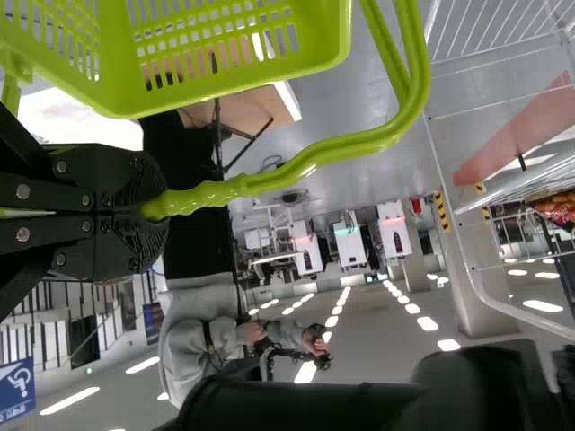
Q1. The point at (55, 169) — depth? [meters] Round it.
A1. Estimated at 0.15 m.

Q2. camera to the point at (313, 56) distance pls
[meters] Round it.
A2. Depth: 0.33 m.

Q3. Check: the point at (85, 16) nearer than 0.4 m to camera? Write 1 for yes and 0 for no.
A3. 1

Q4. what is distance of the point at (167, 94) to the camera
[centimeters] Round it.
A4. It's 35 cm away.

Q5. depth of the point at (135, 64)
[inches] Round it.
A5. Roughly 14 in from the viewpoint.

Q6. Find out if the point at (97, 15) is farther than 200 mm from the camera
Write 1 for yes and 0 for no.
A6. 1

